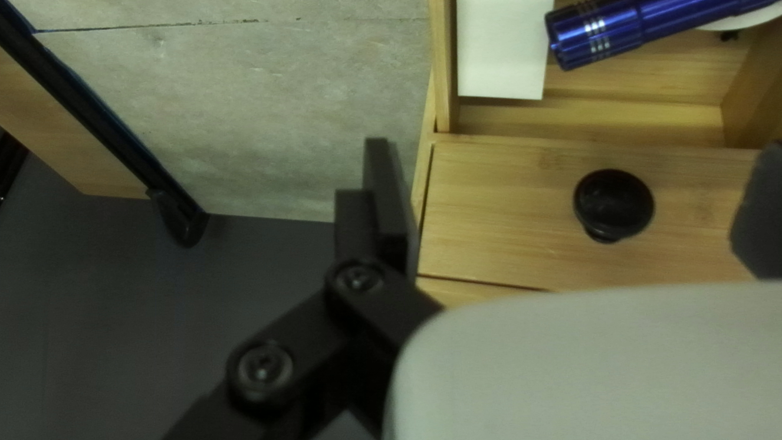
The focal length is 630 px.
- From this vantage point, how far off is the round black knob at (614, 206)?
- About 254 mm.
- Could a parallel gripper set to 50 mm close around the round black knob at (614, 206)? (yes/no)
- Yes.
